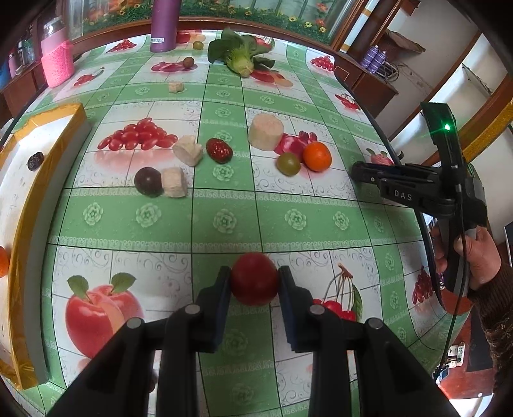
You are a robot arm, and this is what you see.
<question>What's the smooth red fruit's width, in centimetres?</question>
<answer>2.6 centimeters</answer>
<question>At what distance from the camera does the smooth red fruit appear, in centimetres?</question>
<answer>10.0 centimeters</answer>
